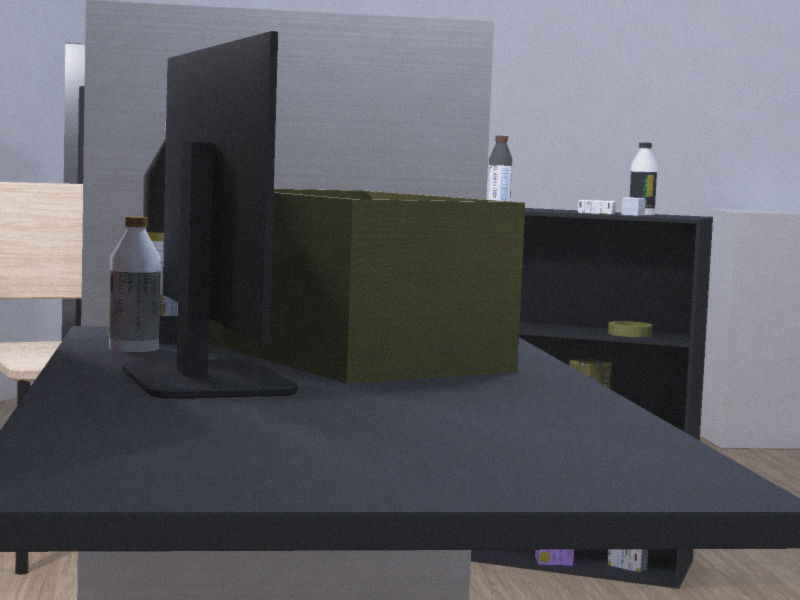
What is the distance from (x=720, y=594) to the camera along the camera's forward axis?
3.146 meters

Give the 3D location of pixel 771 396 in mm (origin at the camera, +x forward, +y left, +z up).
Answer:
(4791, -1264, -328)

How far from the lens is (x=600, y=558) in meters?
3.368

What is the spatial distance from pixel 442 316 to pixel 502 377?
11.2 centimetres

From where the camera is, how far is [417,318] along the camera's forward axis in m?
1.730

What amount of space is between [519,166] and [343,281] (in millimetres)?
3589

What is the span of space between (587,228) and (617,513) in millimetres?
2356

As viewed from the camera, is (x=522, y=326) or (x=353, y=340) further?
(x=522, y=326)

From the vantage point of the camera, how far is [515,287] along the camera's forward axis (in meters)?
1.811

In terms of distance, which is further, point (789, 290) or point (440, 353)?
point (789, 290)

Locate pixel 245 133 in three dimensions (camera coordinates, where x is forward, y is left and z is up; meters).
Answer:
(1.476, 0.162, 0.174)

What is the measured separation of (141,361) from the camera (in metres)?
1.732

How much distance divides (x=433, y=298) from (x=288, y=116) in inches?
32.19

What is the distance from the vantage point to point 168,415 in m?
1.440

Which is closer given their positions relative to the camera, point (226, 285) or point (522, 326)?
point (226, 285)

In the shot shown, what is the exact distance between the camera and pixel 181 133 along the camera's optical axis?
177.4cm

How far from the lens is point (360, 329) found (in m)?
1.686
